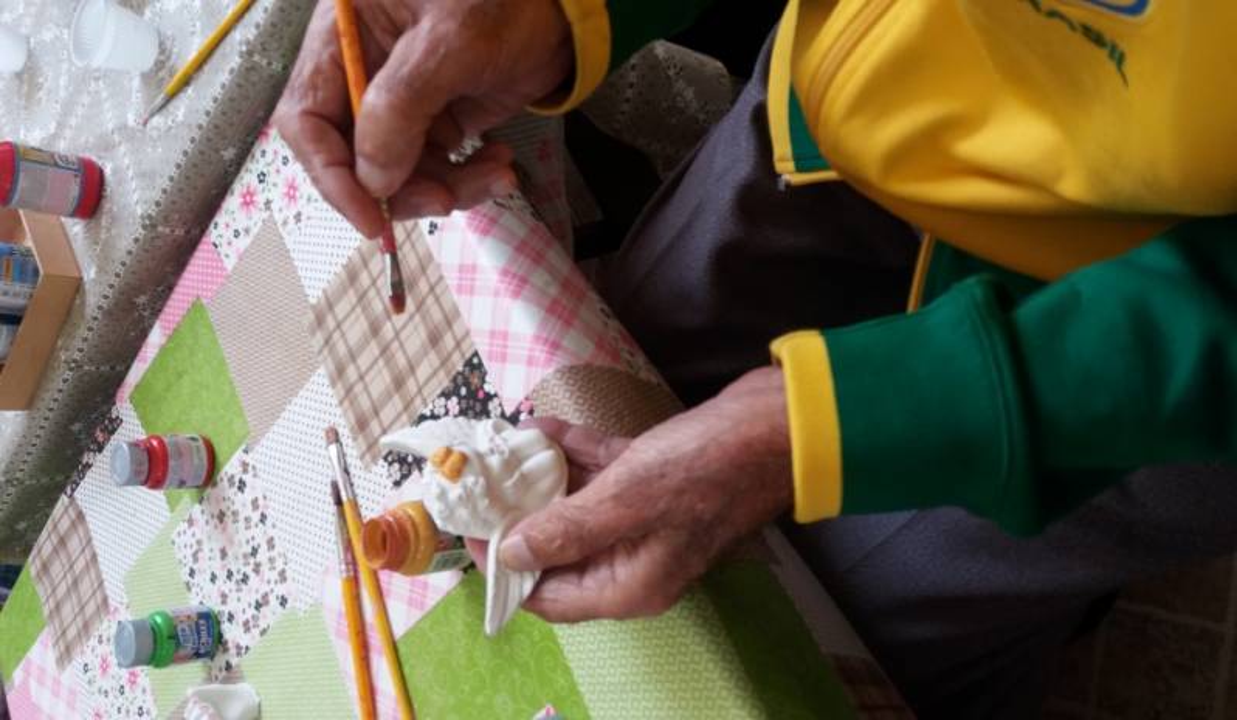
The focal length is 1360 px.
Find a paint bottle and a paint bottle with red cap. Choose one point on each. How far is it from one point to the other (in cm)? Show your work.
Paint bottle: pixel (411, 542), depth ~ 69.7 cm
Paint bottle with red cap: pixel (165, 463), depth ~ 93.7 cm
Gap across the image ~ 20.8 cm
Depth gap = 93.7 - 69.7 = 24.0 cm
Distance = sqrt(gap across the image**2 + depth gap**2) = sqrt(20.8**2 + 24.0**2) = 31.8 cm
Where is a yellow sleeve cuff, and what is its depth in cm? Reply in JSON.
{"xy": [811, 424], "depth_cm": 54.4}
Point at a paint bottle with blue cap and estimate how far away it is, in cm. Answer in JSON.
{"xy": [168, 638], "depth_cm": 90.4}
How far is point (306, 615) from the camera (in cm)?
85.3
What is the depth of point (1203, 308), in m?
0.520
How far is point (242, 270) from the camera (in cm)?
94.2
